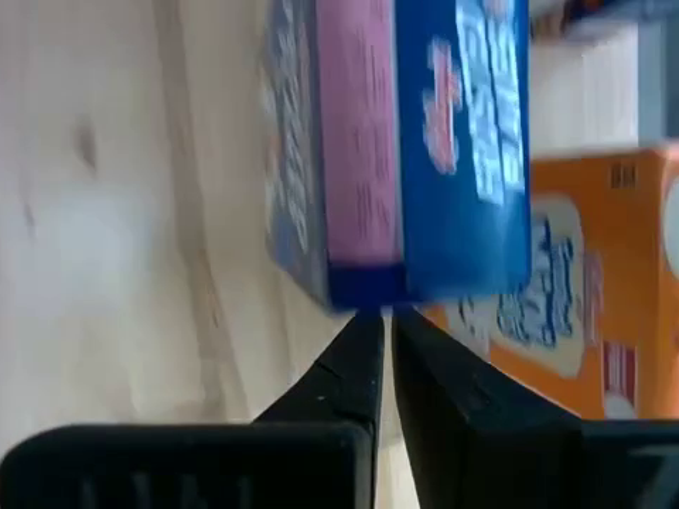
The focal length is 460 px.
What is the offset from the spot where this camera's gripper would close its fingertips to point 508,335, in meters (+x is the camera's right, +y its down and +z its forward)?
(0.041, 0.009, 0.038)

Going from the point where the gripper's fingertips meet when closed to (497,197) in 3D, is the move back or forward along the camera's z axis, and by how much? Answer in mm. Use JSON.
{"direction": "back", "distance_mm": 32}

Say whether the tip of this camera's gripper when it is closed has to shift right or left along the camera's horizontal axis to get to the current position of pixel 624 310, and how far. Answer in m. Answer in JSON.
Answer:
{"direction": "right", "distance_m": 0.052}

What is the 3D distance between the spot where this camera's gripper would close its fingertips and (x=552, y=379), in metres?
0.054

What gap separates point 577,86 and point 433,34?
0.191 metres

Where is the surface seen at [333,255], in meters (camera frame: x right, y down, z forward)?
(-0.001, 0.000, 0.075)

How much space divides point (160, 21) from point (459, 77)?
19.1 centimetres

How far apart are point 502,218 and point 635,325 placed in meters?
0.050

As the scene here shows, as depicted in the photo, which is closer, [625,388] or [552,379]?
[625,388]

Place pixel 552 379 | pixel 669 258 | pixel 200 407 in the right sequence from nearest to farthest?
pixel 669 258 < pixel 552 379 < pixel 200 407

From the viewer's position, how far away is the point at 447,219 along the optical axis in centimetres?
7.5

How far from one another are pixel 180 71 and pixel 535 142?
174 mm

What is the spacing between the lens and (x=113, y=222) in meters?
0.218

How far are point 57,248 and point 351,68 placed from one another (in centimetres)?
19.5

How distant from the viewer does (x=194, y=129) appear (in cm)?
22.2

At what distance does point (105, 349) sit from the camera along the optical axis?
22.3 cm

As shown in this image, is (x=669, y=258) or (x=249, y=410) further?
(x=249, y=410)

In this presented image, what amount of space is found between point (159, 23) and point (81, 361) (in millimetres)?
163

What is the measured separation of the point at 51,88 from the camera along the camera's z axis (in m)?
0.205

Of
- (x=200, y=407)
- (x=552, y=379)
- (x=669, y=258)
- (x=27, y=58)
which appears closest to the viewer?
(x=669, y=258)

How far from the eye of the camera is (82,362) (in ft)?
0.726

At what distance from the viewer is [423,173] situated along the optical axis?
7.4 centimetres

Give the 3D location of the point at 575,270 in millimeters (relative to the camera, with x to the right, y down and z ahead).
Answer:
(61, 4, 116)

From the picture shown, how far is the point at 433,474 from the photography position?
2.84 inches

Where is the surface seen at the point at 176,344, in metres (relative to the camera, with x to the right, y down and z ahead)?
(-0.081, 0.045, 0.231)

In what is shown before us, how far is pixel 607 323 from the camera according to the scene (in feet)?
0.355
